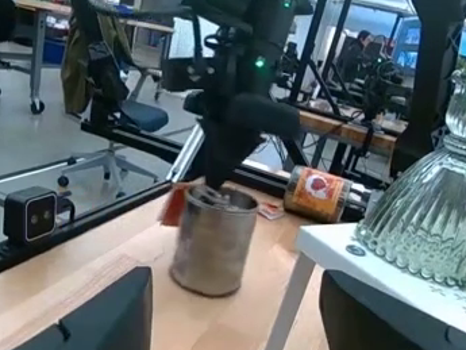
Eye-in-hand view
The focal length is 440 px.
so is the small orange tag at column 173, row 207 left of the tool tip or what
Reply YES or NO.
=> YES
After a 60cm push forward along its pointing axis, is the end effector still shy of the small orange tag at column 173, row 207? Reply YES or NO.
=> NO
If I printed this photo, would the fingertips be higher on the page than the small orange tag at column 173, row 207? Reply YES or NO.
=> NO
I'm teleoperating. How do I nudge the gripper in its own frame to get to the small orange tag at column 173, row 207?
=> left by 4.1cm, down by 10.4cm, forward by 35.3cm
